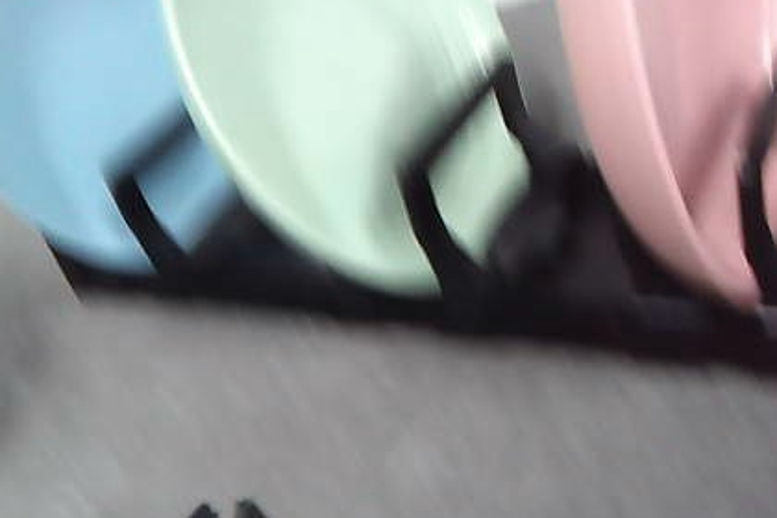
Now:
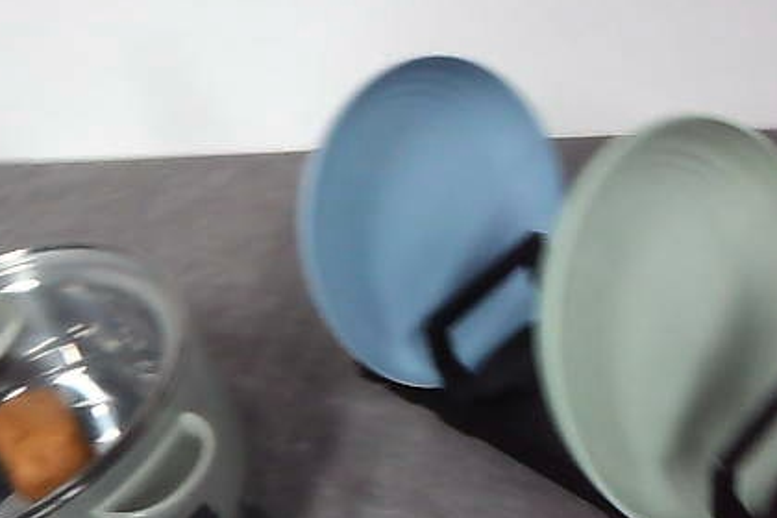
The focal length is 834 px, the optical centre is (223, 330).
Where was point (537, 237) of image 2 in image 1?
hidden
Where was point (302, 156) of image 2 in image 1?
hidden
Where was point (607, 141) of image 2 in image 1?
hidden
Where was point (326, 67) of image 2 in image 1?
hidden
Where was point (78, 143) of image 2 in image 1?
out of view
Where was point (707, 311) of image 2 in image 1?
[384, 64]
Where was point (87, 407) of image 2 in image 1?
out of view
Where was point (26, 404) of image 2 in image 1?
out of view
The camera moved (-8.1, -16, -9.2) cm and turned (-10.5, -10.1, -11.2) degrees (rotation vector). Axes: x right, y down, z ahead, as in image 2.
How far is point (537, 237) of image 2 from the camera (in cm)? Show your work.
Match in image 1: hidden, so can't triangulate
Depth by eye ≈ 51.9 cm
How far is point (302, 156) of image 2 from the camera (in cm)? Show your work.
Match in image 1: hidden, so can't triangulate
Depth by eye ≈ 83.0 cm
